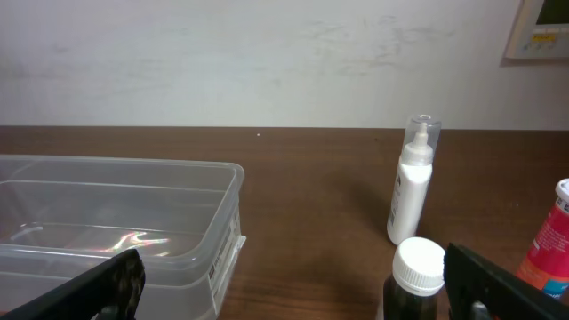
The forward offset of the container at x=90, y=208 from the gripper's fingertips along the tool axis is 8.7 inches.
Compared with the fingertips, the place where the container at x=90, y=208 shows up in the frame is higher.
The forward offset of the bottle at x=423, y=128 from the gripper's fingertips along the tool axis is 7.6 inches.
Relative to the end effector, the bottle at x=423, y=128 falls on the right.
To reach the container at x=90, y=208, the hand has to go left.
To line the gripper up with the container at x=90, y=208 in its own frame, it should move 9.3 inches to the left and 5.1 inches down.
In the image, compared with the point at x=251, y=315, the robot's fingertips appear higher.
